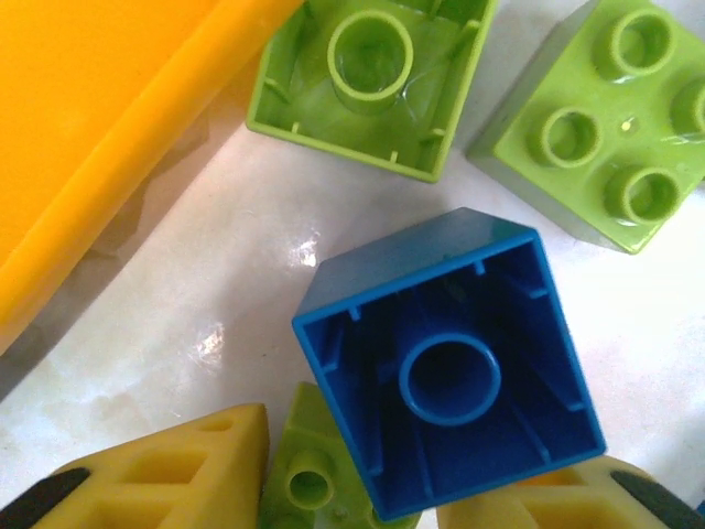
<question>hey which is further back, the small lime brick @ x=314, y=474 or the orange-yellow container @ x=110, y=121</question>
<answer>The small lime brick, it's more distant.</answer>
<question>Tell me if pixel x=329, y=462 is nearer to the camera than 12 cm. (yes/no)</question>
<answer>Yes</answer>
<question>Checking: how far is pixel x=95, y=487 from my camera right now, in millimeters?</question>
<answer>Looks like 60 mm.</answer>
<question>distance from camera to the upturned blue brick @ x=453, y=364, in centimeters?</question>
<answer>Depth: 6.6 cm.</answer>
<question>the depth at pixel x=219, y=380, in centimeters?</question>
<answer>About 10.2 cm.</answer>
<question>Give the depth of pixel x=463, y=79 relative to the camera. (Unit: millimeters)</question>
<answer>The camera is 64 mm from pixel x=463, y=79.</answer>
